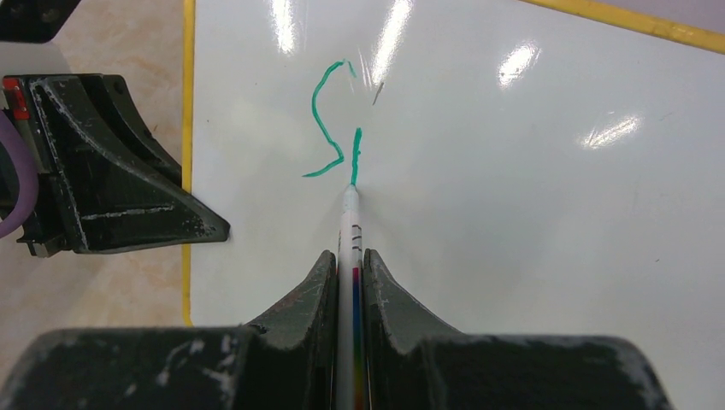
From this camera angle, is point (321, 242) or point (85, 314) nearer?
point (321, 242)

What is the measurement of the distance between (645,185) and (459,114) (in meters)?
0.096

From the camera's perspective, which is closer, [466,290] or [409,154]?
[409,154]

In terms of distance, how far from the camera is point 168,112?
1.331 ft

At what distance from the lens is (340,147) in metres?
0.187

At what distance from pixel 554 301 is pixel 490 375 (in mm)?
203

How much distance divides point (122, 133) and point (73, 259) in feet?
0.670

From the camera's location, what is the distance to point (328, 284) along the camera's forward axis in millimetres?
103

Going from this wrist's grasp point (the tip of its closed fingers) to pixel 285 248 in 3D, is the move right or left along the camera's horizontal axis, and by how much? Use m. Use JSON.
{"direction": "left", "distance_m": 0.044}

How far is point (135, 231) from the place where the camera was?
0.219m

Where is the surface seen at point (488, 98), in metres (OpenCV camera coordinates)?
(0.058, -0.050, 0.170)

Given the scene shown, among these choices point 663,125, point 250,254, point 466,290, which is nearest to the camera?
point 663,125

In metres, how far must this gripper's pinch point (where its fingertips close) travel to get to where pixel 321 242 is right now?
0.074

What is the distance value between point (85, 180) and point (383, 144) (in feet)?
0.549

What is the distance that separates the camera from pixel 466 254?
8.17 inches

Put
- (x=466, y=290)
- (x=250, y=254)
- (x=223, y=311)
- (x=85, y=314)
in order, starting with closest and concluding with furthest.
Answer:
(x=466, y=290) < (x=250, y=254) < (x=223, y=311) < (x=85, y=314)

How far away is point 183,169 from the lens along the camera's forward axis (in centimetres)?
21.5

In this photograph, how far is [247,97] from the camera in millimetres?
181

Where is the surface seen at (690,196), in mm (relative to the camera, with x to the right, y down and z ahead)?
(155, -5, 173)

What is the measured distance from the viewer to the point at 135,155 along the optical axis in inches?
8.87

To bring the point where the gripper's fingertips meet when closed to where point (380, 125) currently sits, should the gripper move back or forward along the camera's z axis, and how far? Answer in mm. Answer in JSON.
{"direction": "forward", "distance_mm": 32}

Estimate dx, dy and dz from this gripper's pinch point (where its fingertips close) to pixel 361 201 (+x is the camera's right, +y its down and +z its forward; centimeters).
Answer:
(0.3, -2.4, 5.2)

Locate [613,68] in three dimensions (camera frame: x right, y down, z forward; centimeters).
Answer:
(10.7, -5.9, 15.6)

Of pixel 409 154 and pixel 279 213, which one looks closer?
pixel 409 154

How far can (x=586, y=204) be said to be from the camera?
18.3cm

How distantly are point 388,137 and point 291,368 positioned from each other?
0.152 meters

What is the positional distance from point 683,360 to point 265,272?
0.246m
